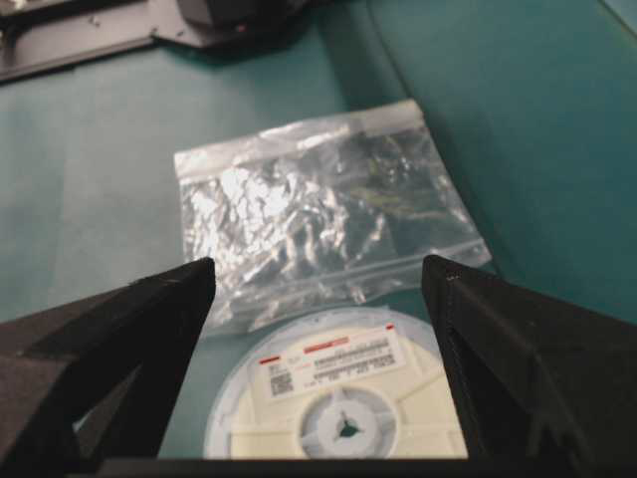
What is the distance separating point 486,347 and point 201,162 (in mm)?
508

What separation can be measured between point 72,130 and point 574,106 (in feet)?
1.579

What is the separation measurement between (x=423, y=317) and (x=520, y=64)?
0.301 metres

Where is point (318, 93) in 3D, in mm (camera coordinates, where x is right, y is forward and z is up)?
(4, 630, 151)

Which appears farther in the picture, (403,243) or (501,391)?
(403,243)

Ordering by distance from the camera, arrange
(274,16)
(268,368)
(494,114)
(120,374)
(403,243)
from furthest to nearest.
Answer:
1. (274,16)
2. (494,114)
3. (403,243)
4. (268,368)
5. (120,374)

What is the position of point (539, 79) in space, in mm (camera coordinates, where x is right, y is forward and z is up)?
(205, 590, 154)

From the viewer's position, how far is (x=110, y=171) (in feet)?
1.979

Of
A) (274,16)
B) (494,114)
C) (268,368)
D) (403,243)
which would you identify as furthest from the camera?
(274,16)

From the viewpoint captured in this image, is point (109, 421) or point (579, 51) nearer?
point (109, 421)

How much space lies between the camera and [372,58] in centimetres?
65.5

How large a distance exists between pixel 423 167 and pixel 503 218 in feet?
0.273

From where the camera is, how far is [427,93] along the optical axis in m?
0.603

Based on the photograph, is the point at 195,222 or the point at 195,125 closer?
the point at 195,222

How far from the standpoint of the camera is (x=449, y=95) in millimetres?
597

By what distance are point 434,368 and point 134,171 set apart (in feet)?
1.110

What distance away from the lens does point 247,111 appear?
63.0cm

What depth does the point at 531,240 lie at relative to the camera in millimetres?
470

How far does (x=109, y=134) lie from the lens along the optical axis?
642 millimetres

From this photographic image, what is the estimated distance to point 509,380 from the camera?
9.7cm

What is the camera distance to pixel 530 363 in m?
0.087

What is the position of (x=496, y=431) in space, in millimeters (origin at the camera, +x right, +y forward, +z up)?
(33, 116, -33)

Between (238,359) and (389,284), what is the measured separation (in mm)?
119
